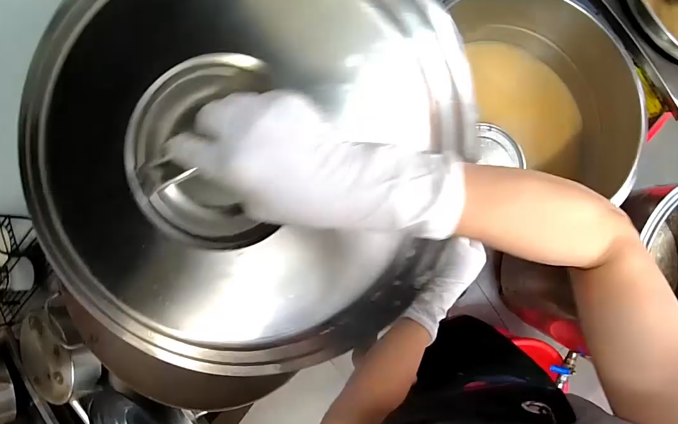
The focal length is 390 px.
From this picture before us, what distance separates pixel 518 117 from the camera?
0.745m

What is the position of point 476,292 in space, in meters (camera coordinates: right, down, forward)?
(0.503, 0.301, 1.354)

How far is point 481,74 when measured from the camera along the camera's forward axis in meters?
0.789

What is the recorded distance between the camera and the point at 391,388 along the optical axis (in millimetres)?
366

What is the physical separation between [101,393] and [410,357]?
654 mm

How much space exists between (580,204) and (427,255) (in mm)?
140

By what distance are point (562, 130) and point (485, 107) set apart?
180mm

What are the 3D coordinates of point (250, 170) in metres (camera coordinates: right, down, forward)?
(-0.052, -0.024, 0.219)

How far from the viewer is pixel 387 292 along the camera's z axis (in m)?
0.326

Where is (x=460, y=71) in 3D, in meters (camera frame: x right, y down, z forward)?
(0.103, -0.122, 0.309)

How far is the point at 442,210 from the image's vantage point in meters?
0.241

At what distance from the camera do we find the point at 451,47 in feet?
1.001

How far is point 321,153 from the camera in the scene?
0.241 meters

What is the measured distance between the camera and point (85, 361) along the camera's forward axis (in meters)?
0.598

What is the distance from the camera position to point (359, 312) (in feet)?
1.077
